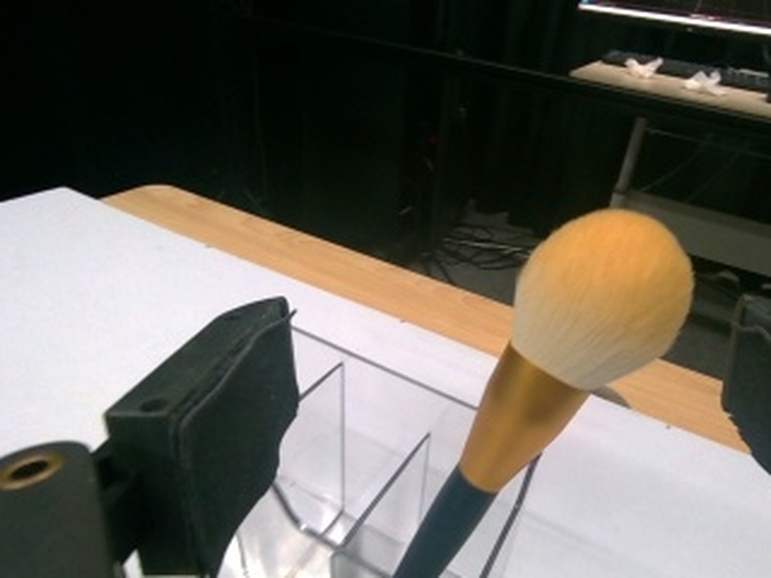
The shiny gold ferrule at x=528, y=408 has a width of 2.3cm.
